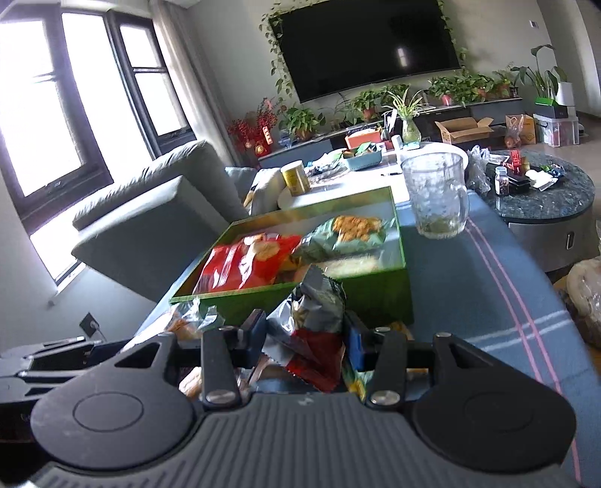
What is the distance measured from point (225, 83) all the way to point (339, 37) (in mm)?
1142

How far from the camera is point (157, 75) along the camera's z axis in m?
1.818

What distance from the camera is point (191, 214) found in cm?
62.1

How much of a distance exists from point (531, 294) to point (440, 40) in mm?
2720

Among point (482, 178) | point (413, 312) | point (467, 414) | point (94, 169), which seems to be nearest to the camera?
point (467, 414)

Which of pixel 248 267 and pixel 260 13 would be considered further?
pixel 260 13

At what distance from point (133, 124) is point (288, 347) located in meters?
2.103

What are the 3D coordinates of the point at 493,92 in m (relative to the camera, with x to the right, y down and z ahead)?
(1.740, -1.434, 1.797)

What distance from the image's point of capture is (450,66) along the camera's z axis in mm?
1903

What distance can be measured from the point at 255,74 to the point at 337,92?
0.782m

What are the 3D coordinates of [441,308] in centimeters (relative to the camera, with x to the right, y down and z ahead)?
(13.6, 5.7, 24.6)

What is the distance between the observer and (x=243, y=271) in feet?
0.984

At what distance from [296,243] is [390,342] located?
0.927 feet

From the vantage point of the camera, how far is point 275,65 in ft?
6.968

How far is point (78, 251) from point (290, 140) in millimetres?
2061

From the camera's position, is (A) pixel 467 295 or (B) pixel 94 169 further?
(B) pixel 94 169

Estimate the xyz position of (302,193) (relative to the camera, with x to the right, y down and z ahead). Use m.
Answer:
(-0.002, -0.214, 1.044)

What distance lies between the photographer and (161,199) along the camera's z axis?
0.576 meters

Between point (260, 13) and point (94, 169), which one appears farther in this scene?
point (260, 13)

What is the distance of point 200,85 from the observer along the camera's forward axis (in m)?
2.079

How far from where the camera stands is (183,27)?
178.4 cm

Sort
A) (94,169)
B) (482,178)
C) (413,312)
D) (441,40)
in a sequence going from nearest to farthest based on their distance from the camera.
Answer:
(413,312)
(482,178)
(94,169)
(441,40)

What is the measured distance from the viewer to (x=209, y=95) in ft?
7.053
